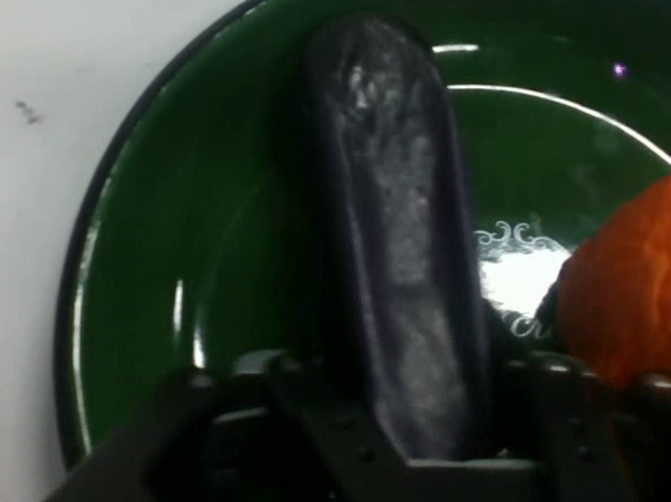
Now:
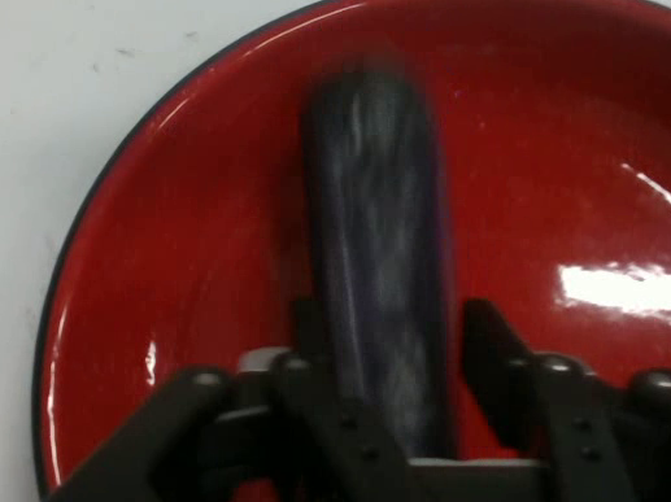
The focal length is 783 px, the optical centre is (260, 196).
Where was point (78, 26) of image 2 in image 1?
out of view
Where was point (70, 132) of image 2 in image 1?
out of view
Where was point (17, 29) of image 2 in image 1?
out of view
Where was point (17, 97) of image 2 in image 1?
out of view
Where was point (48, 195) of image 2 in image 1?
out of view
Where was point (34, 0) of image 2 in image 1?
out of view
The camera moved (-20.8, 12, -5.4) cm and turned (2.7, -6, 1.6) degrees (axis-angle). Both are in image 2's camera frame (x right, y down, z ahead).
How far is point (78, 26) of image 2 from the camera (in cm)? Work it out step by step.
In image 1: out of view, so can't triangulate
Depth by eye: about 31.2 cm
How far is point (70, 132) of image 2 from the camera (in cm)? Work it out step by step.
In image 1: out of view, so can't triangulate
Depth by eye: about 29.2 cm
